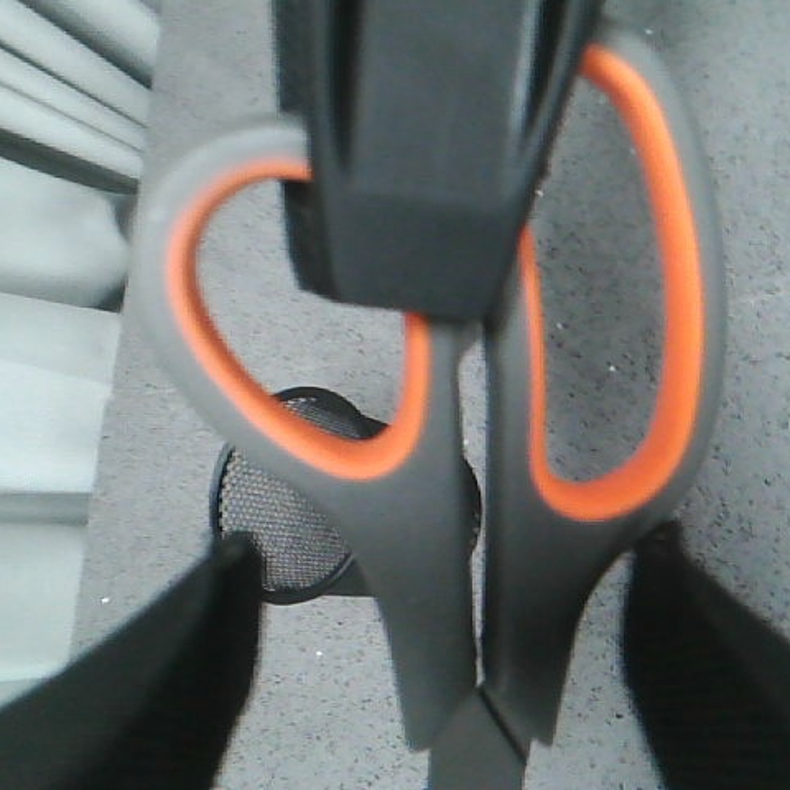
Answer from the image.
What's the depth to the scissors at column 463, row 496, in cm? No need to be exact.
12
